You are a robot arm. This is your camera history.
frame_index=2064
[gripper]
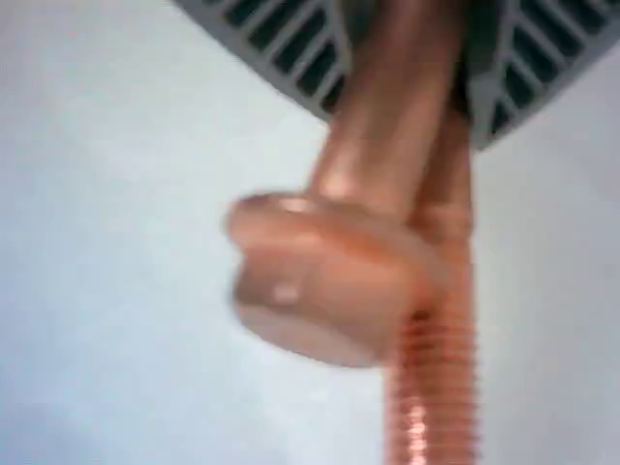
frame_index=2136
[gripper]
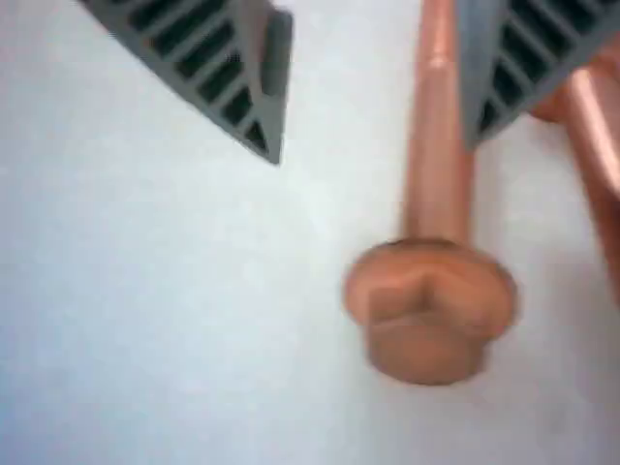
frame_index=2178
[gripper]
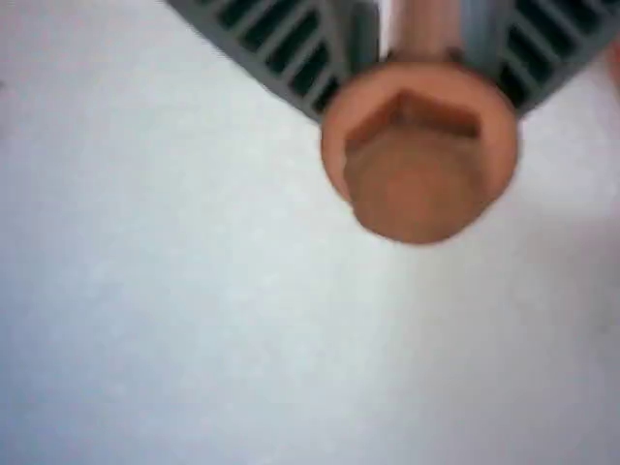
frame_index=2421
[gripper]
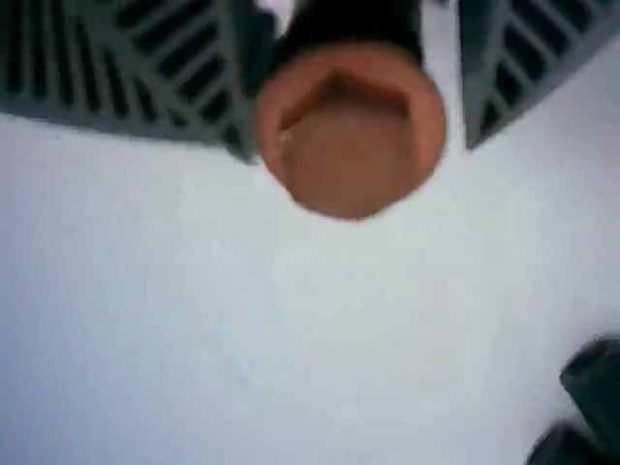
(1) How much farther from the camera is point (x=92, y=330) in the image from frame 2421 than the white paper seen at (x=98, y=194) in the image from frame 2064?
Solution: 6.7 cm
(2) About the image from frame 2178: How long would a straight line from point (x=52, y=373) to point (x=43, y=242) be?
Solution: 7.5 cm
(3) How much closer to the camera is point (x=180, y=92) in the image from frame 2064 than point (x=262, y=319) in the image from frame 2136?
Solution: 6.4 cm
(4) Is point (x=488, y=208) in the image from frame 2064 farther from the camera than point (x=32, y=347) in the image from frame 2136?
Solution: no
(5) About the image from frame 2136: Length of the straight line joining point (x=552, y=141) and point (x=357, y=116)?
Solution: 6.5 cm
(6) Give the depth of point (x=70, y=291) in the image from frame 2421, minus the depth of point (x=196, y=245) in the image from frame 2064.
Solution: 5.7 cm
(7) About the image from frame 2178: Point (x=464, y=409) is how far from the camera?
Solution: 21.9 cm
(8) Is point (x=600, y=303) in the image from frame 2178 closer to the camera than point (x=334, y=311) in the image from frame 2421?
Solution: yes
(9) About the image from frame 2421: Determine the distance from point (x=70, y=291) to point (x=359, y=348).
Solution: 14.6 cm
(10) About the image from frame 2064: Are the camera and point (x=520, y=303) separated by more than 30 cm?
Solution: no
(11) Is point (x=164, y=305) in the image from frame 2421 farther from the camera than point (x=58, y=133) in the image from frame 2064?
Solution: yes
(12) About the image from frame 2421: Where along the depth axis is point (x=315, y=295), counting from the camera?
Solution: 23.7 cm
